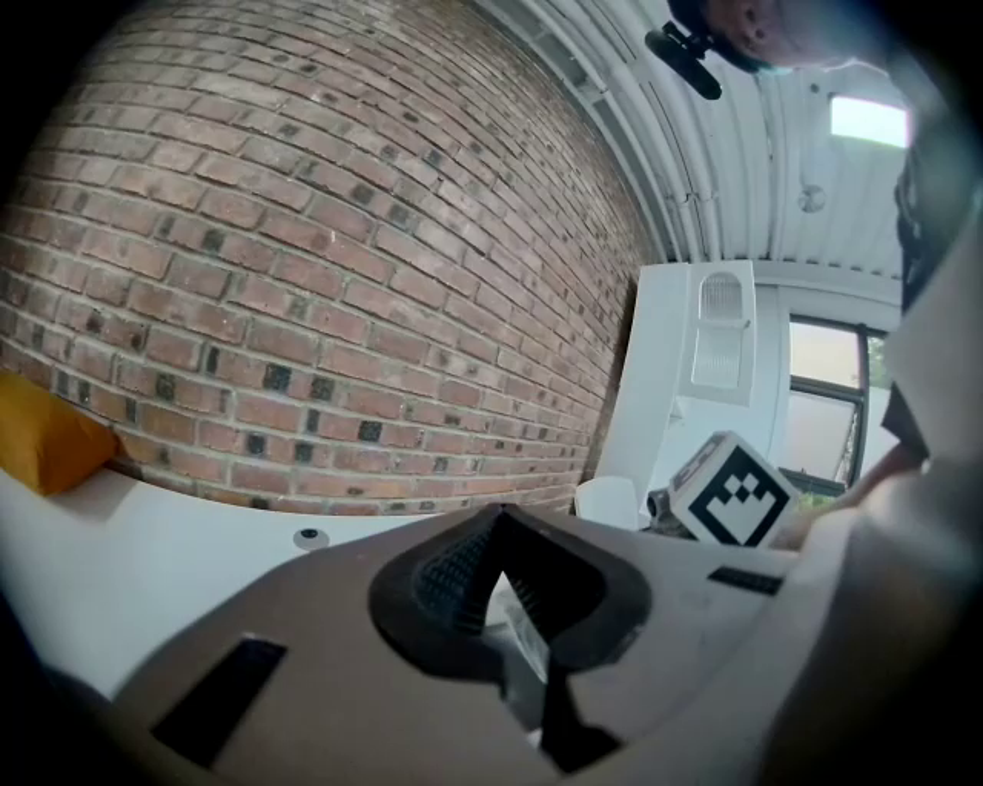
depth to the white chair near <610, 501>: 63.1 cm
